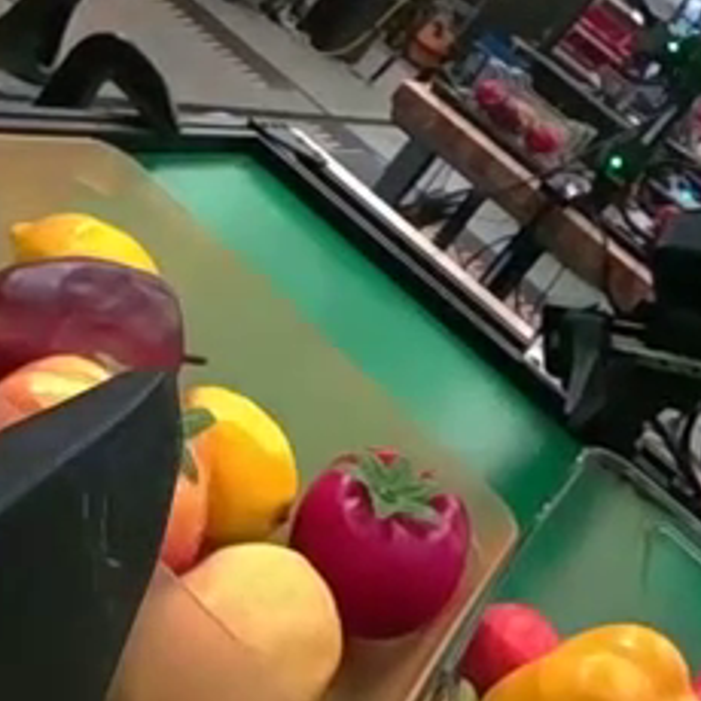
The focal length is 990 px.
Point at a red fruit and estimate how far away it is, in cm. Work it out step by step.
Pixel: (376, 525)
Edges: (337, 461), (434, 616)
Span in pixels = sqrt((434 - 337)^2 + (616 - 461)^2) = 183 px
True span ≈ 6.6 cm
Distance from the camera = focal length * true span / span in pixels = 990 * 6.6 / 183 = 35.7 cm
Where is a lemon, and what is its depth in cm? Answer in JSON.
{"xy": [242, 446], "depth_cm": 36.0}
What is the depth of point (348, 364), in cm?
41.9
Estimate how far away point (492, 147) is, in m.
1.865
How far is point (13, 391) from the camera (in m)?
0.283
